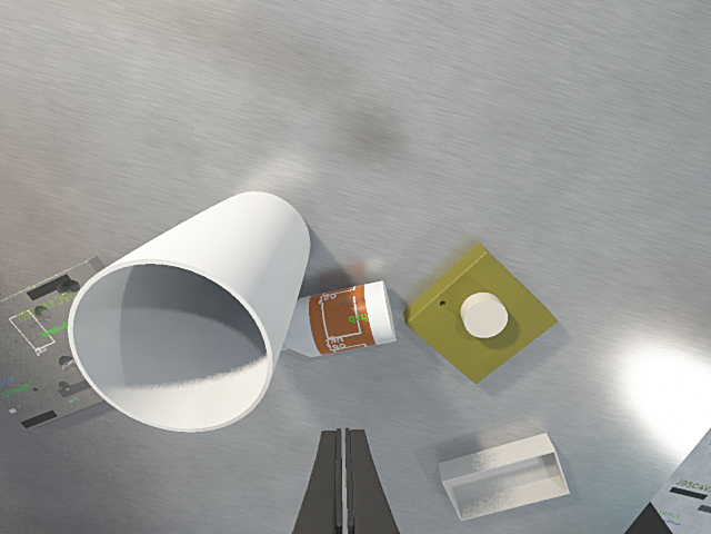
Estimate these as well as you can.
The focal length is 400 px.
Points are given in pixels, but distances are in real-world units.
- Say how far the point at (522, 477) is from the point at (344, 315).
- 28.5 centimetres
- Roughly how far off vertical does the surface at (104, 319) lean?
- 0 degrees
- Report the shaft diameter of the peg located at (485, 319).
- 3.3 centimetres
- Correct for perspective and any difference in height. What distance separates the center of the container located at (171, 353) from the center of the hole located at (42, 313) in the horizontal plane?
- 20.5 centimetres
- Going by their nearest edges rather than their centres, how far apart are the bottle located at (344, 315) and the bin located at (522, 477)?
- 17.6 centimetres
